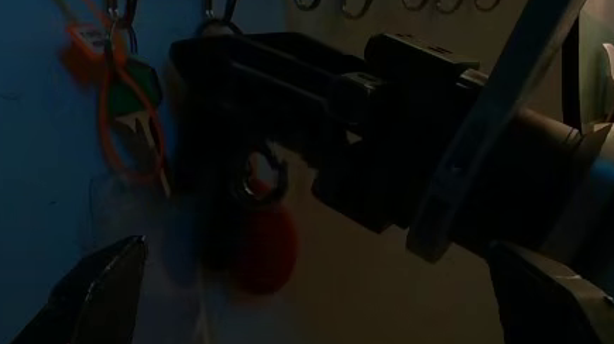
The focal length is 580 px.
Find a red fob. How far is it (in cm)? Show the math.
Pixel: (267, 250)
Opposite edges: (253, 293), (282, 206)
Apparent size = √((282 - 253)² + (293 - 206)²) = 92 px
True size ≈ 3.5 cm
Depth = focal length × true size / apparent size = 580 × 3.5 / 92 = 22.1 cm
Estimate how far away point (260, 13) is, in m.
0.209
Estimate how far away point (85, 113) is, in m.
0.170
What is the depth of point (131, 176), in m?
0.183
